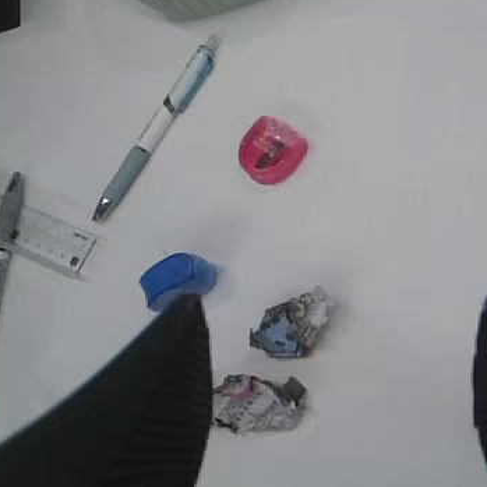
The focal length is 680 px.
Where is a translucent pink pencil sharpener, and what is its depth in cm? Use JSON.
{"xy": [272, 148], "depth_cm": 42.9}
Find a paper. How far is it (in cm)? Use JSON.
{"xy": [290, 327], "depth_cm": 39.0}
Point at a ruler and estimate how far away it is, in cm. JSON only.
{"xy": [49, 242], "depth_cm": 45.4}
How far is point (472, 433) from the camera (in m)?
0.360
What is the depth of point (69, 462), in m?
0.070
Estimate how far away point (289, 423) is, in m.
0.376
